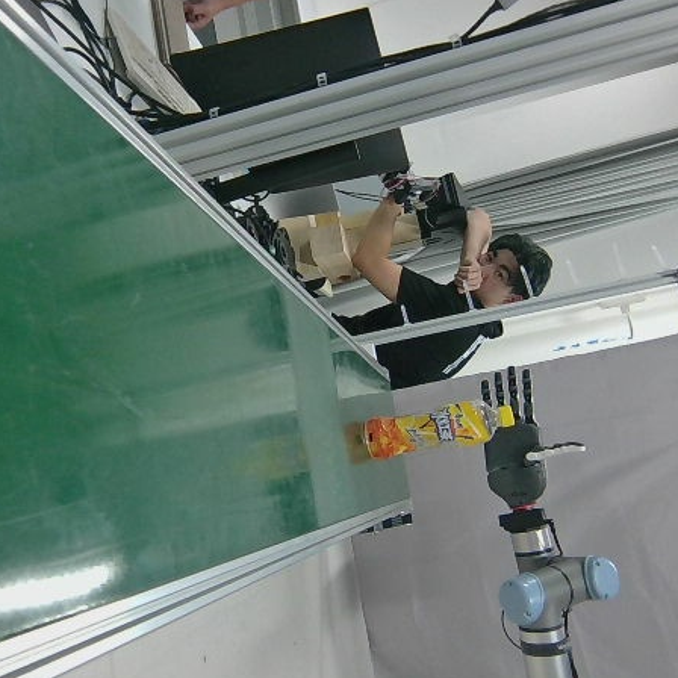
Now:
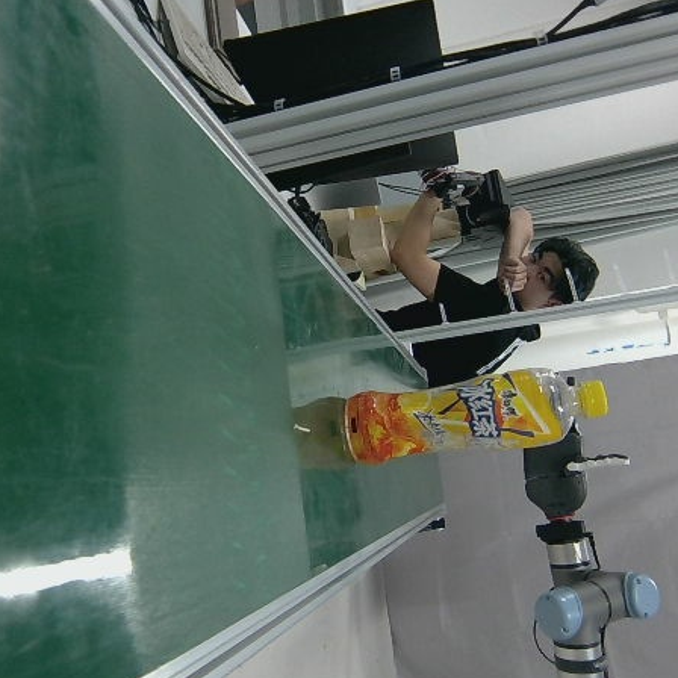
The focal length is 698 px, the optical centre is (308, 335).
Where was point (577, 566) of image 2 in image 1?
[540, 553]
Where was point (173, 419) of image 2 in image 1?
[90, 397]
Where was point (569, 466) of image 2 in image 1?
[529, 456]
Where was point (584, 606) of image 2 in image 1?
[546, 590]
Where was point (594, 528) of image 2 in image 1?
[554, 516]
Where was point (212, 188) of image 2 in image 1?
[134, 187]
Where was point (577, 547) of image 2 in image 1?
[539, 534]
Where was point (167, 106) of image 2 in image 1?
[82, 111]
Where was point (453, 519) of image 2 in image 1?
[420, 516]
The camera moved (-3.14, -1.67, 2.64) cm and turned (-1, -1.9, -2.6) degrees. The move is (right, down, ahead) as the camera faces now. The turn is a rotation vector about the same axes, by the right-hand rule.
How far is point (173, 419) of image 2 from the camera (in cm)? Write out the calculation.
In image 1: (90, 397)
Lens distortion: small
With the camera's turn undone = (90, 397) rotated by (1, 1.9, 2.6) degrees = (113, 375)
Shift in x = 113 − 173 = -60 px
Pixels from centre = 113 − 308 = -195 px
Depth = (focal length × move right − pixels from centre × move ahead) ÷ shift = (698 × (-3.14) − (-195) × 2.64) ÷ (-60) = (-2191.72 − (-514.8)) ÷ (-60) = -1676.92 ÷ (-60) = 27.9 cm
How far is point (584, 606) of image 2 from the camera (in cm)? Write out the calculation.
In image 1: (546, 590)
Lens distortion: small
With the camera's turn undone = (546, 590) rotated by (1, 1.9, 2.6) degrees = (559, 590)
Shift in x = 559 − 584 = -25 px
Pixels from centre = 559 − 308 = 251 px
Depth = (focal length × move right − pixels from centre × move ahead) ÷ shift = (698 × (-3.14) − 251 × 2.64) ÷ (-25) = (-2191.72 − 662.64) ÷ (-25) = -2854.36 ÷ (-25) = 114.2 cm
